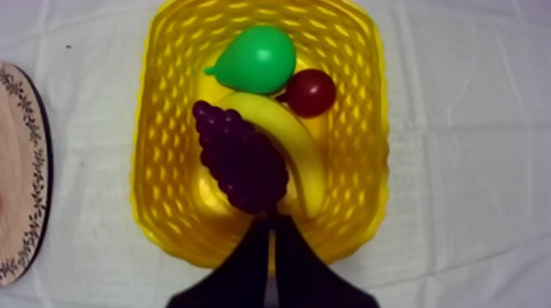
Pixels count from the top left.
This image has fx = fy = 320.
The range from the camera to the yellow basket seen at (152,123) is 219 millimetres.
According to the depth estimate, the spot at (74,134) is 300 millimetres from the camera.
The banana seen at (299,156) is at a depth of 288 millimetres.
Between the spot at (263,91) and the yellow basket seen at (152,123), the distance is 107 millimetres.
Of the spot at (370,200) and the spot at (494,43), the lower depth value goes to the spot at (370,200).
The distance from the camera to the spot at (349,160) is 278 millimetres.
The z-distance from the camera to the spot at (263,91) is 284 millimetres.
